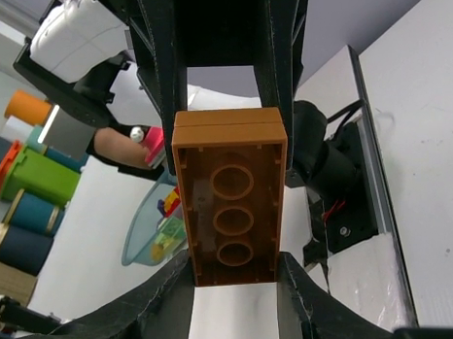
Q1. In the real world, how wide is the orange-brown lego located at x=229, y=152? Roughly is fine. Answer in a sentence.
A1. The estimated width of the orange-brown lego located at x=229, y=152 is 3 cm.

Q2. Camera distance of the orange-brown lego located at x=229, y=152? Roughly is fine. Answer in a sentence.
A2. From the lens, the orange-brown lego located at x=229, y=152 is about 12 cm away.

